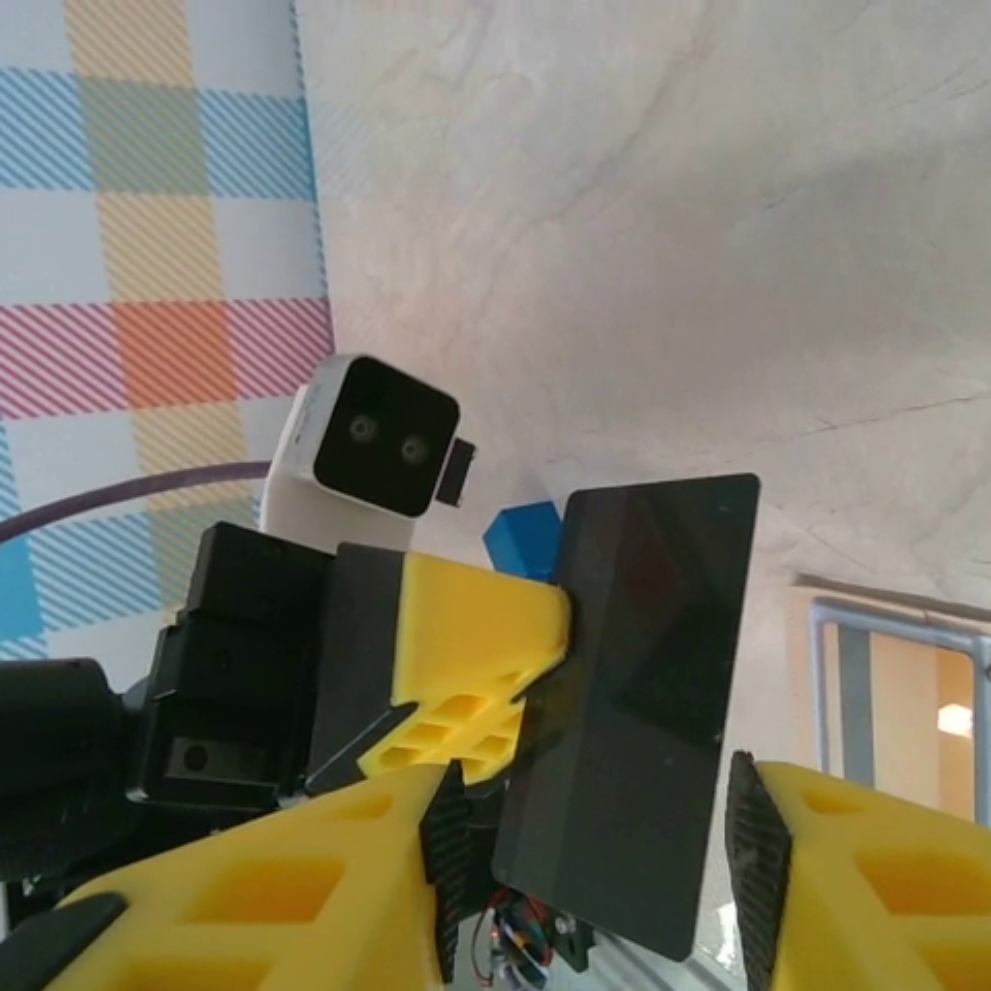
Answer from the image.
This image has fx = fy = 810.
How far from the camera would you say the small blue block is? Give it in inches. Answer: 16 inches.
Is the small blue block to the gripper's left or to its right? Answer: The answer is left.
